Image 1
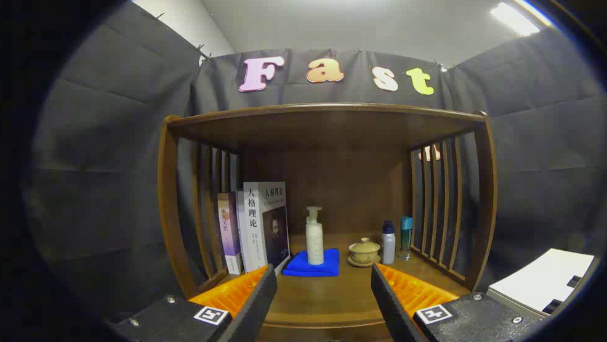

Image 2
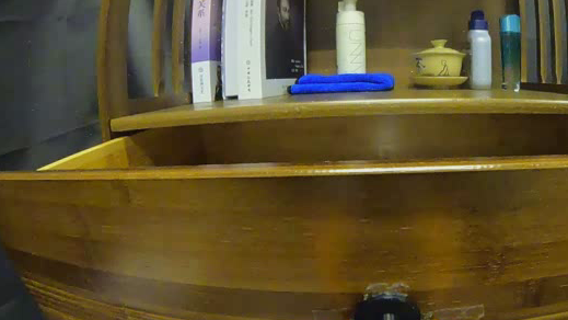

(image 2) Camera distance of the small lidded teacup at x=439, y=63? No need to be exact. 440 mm
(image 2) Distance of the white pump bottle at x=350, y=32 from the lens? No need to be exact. 476 mm
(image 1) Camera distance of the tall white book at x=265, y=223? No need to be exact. 405 mm
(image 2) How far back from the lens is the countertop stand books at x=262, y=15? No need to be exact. 411 mm
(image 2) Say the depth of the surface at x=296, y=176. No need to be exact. 125 mm
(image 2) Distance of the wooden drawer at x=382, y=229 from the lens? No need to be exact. 122 mm
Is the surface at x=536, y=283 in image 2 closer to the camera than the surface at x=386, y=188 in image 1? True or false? True
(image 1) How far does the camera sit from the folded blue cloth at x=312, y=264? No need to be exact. 448 mm
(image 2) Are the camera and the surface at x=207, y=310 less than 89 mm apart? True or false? False
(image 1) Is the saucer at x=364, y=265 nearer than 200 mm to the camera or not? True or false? False
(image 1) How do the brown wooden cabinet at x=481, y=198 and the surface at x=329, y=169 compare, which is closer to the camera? The brown wooden cabinet at x=481, y=198
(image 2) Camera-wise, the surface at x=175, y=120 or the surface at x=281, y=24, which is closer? The surface at x=175, y=120
